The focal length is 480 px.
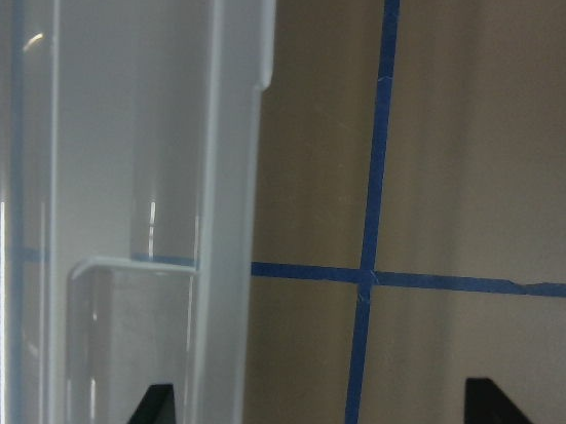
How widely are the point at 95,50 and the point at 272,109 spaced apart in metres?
0.12

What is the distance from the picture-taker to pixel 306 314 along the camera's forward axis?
0.34 meters

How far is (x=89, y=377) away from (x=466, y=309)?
278 millimetres

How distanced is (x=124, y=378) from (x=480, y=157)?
0.30 metres

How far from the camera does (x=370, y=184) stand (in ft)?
1.09

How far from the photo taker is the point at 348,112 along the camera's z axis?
326 millimetres

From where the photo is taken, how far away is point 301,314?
0.34 meters

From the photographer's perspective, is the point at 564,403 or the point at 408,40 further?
the point at 564,403

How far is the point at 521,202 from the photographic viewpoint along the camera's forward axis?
0.34 m

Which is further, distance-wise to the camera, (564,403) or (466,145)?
(564,403)

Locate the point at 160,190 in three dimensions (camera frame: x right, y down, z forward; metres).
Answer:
(-0.084, -0.015, 0.330)

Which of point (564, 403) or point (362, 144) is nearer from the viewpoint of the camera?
point (362, 144)

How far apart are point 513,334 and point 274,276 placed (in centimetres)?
17.9

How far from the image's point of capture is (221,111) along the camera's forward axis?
0.32m

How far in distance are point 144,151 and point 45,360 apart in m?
0.17

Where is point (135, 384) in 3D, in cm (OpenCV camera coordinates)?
(-10.8, 12.6, 34.6)

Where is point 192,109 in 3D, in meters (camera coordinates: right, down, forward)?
(-0.061, -0.069, 0.324)

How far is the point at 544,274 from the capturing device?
34.2 centimetres

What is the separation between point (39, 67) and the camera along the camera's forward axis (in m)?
0.32

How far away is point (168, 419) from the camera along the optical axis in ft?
0.45

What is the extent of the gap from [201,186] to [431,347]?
20.2 cm
